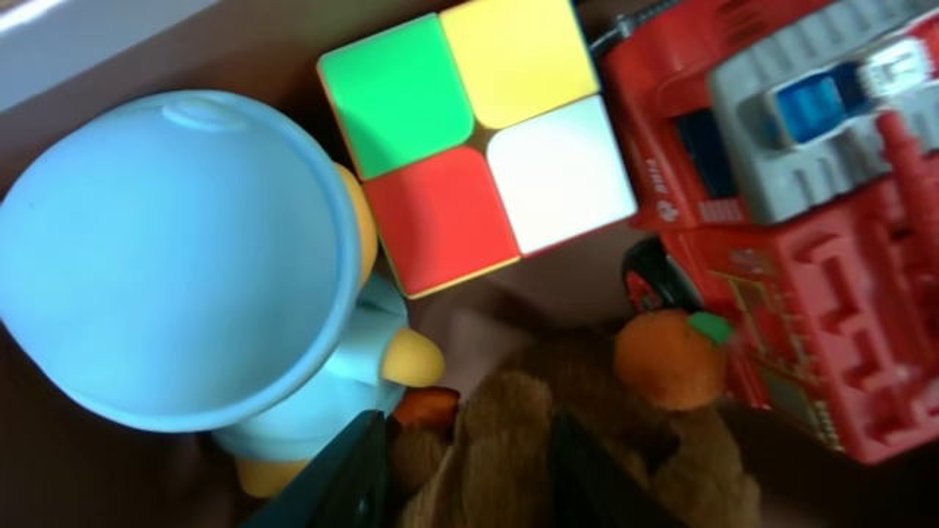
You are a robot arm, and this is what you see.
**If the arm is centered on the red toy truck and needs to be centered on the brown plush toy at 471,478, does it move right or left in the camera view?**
Left.

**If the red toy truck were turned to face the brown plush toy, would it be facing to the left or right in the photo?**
Left.

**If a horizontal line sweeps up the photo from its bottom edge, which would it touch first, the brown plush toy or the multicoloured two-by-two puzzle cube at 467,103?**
The brown plush toy.

